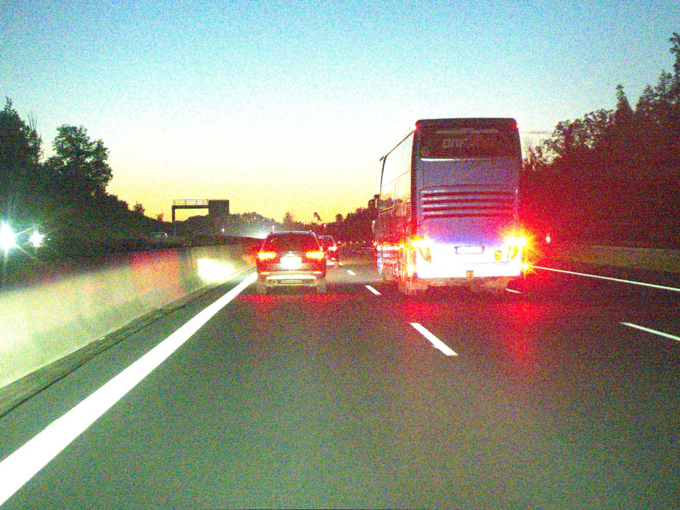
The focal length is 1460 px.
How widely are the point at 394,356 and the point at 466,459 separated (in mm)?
7867

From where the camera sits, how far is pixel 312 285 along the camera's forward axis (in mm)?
34760

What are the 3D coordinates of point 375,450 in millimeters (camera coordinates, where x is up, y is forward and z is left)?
(-1393, 10450, -250)

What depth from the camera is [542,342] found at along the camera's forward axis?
2018 centimetres

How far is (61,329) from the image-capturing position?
59.1 ft

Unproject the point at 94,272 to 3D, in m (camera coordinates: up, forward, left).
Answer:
(-0.25, 21.27, 3.59)

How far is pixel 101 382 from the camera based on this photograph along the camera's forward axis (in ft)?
48.6

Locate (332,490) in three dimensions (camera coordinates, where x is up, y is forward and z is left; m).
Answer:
(-1.43, 8.88, 0.04)

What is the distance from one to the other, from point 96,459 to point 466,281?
22.0m

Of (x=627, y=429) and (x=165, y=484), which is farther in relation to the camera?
(x=627, y=429)

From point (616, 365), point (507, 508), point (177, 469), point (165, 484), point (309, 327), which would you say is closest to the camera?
point (507, 508)

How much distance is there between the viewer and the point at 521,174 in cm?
3114

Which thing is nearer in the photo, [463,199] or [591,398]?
[591,398]

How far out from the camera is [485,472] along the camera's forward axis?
935 centimetres

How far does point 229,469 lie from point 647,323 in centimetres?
1592

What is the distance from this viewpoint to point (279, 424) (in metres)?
11.5

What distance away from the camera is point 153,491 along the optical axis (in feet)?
28.6

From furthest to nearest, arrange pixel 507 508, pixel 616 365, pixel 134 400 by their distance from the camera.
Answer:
pixel 616 365
pixel 134 400
pixel 507 508

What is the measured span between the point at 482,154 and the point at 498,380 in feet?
53.7

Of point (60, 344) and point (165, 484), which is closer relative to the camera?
point (165, 484)

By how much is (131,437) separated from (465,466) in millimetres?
2706

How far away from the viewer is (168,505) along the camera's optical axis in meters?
8.16

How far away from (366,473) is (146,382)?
582cm
